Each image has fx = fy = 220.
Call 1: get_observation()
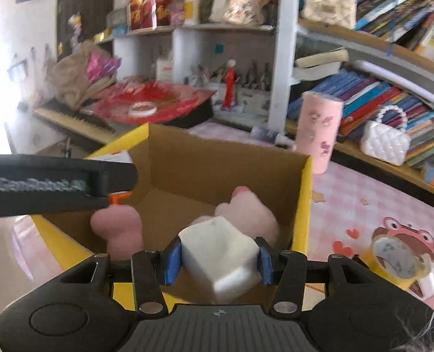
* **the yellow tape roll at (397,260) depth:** 24.2 centimetres
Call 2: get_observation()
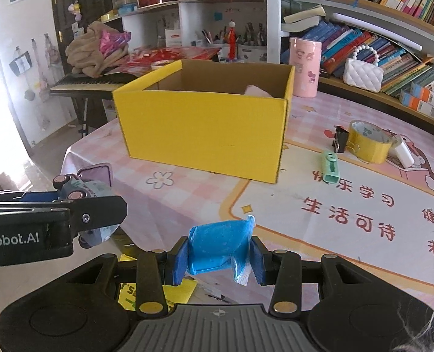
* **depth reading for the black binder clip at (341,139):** 34.3 centimetres
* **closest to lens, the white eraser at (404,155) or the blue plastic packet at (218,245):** The blue plastic packet
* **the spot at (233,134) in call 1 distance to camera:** 61.6 centimetres
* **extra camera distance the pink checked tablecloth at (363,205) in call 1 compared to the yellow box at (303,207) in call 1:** 18.8 centimetres
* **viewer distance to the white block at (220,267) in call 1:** 10.8 centimetres
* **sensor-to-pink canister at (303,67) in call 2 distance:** 52.0 centimetres
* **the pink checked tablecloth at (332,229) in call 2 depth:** 23.9 centimetres
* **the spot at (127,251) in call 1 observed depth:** 23.1 centimetres
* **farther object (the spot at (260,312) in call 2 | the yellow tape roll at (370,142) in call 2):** The yellow tape roll at (370,142) in call 2
